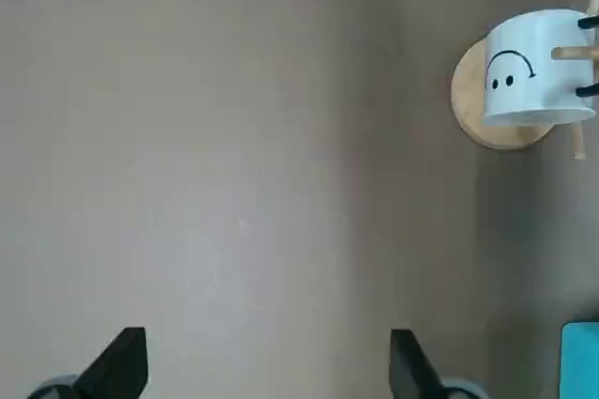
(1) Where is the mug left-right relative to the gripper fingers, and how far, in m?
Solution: right 0.213
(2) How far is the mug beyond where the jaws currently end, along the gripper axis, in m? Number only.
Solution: 0.220
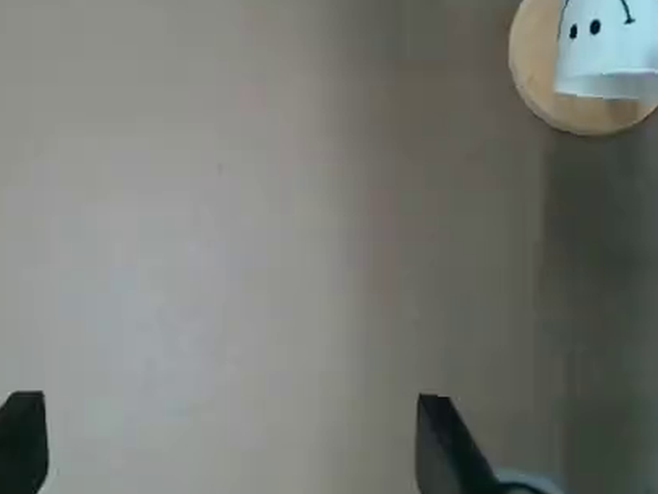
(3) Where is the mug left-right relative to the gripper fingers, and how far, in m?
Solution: right 0.212
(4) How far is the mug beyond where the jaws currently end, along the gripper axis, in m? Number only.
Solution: 0.224
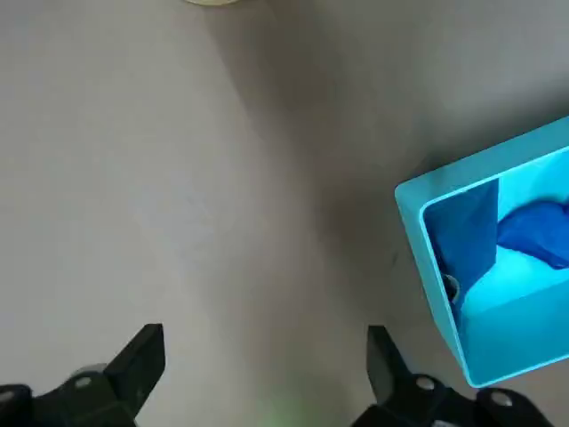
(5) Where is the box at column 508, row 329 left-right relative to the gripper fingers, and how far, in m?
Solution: right 0.286
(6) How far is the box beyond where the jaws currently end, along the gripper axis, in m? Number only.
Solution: 0.268
